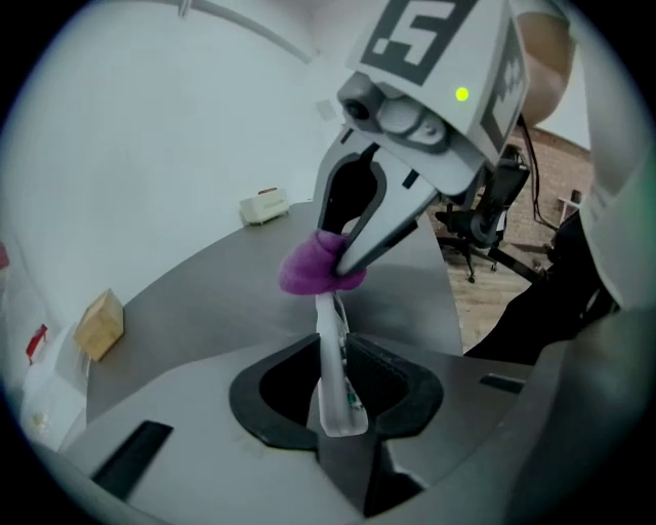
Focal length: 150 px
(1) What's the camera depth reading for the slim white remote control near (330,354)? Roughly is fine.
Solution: 10 centimetres.
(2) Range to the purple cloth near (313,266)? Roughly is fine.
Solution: 12 centimetres.
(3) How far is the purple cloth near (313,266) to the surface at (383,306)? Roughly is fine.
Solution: 11 centimetres.
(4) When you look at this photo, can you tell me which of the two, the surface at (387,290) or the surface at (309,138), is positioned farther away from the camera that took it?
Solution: The surface at (309,138).
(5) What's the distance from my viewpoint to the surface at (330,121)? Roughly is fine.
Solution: 122 centimetres.
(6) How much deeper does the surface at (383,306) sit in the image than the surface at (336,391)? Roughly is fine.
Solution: 9 centimetres.
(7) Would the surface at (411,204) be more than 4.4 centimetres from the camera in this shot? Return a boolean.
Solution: True
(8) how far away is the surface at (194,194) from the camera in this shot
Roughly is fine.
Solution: 47 centimetres.
